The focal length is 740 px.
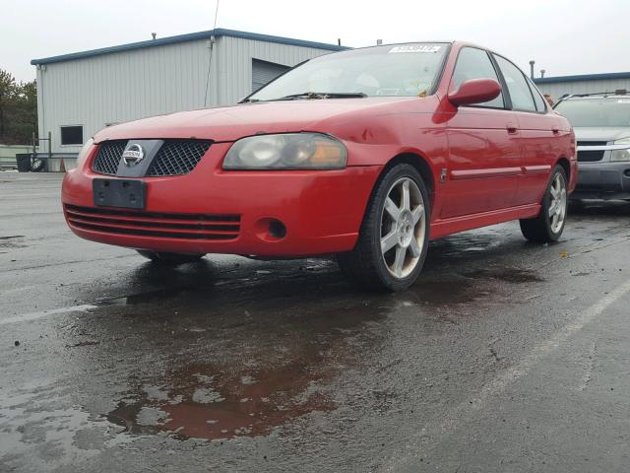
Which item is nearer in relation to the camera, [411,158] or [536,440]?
[536,440]

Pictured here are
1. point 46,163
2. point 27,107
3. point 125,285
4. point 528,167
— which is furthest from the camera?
point 27,107

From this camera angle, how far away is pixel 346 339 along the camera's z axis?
10.8ft

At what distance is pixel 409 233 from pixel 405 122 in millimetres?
641

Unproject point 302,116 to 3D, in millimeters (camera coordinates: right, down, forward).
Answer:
(-64, -624, 3881)

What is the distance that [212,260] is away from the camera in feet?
17.8

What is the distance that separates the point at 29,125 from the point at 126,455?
76.1 meters

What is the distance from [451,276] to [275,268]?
119 cm

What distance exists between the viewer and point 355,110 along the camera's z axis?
13.0 ft

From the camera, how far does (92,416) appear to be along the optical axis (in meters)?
2.35

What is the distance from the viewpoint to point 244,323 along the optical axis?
3.54 m

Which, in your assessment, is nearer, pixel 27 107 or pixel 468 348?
pixel 468 348

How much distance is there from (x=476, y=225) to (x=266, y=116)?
1924 mm

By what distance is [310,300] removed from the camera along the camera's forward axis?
407 cm

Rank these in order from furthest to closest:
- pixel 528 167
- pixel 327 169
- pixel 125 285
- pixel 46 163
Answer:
pixel 46 163, pixel 528 167, pixel 125 285, pixel 327 169

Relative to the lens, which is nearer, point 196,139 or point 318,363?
point 318,363

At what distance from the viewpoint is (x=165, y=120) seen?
166 inches

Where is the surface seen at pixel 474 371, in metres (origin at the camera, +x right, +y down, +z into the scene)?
(0.62, 0.52, 2.87)

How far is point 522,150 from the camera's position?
562cm

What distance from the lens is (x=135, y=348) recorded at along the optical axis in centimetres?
311

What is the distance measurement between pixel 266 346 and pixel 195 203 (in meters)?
0.93

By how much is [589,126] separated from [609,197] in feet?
4.94

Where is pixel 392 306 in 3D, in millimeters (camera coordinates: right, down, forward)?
(407, 371, 3920)
